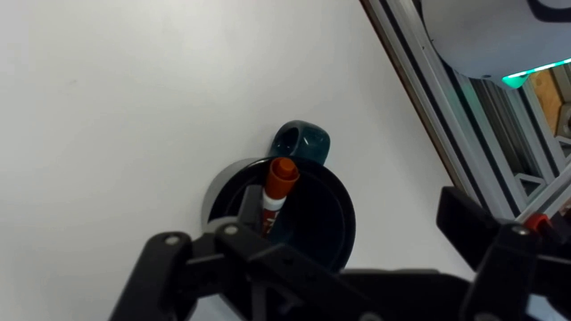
Farther one, the marker seen at (280, 181) or the cup seen at (349, 218)?
cup
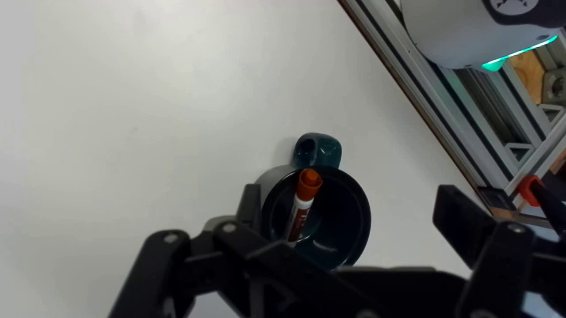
Farther one, the marker seen at (303, 205) or the surface at (425, 241)?
surface at (425, 241)
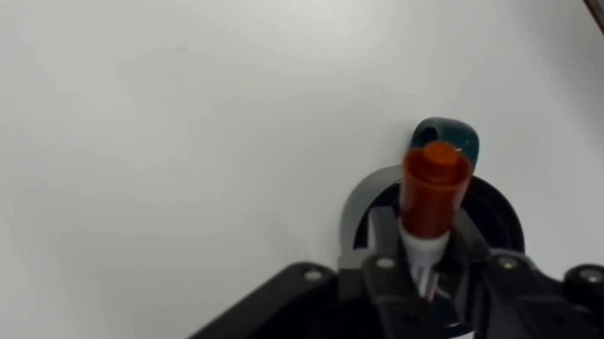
Farther one, the surface at (345, 5) or the cup seen at (501, 217)?
surface at (345, 5)
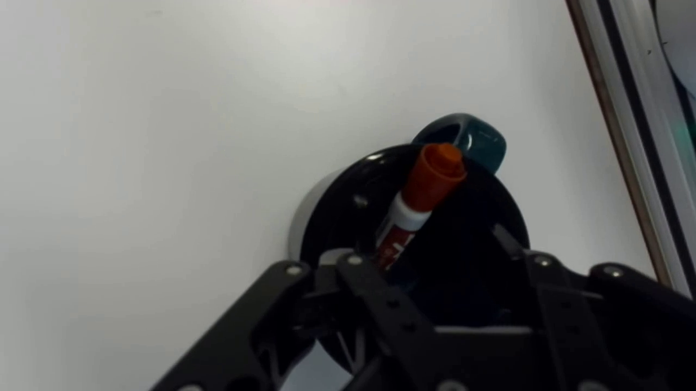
Farther one, the handle seen at (486, 146) or the surface at (172, 244)?
surface at (172, 244)
